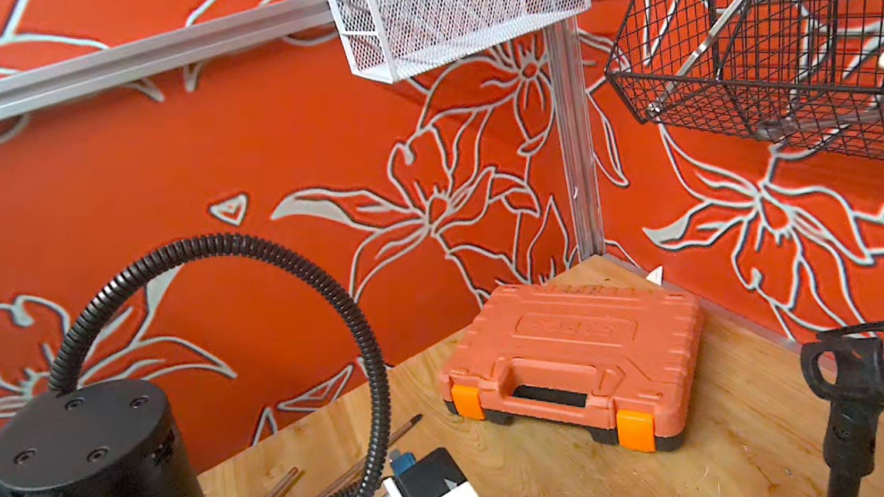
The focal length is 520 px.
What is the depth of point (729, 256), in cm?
65.4
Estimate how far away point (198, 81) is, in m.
0.562
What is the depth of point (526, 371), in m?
0.579
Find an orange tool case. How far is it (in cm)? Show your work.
Location: (563, 355)
Endpoints: (462, 338), (692, 377)
Size in the image = sqrt((692 - 462)^2 + (377 - 338)^2) = 233 px
Physical size ≈ 26.7 cm
Distance from the camera = focal length * physical size / size in the image = 520 * 26.7 / 233 = 59.6 cm
